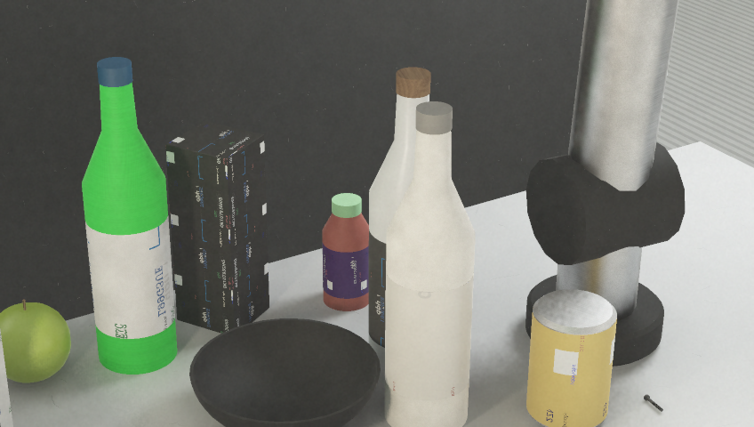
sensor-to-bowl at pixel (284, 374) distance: 1.3 metres
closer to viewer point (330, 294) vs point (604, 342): point (604, 342)
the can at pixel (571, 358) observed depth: 1.2 metres
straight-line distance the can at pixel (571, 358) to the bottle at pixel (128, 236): 0.4 metres
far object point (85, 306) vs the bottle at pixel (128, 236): point (85, 306)
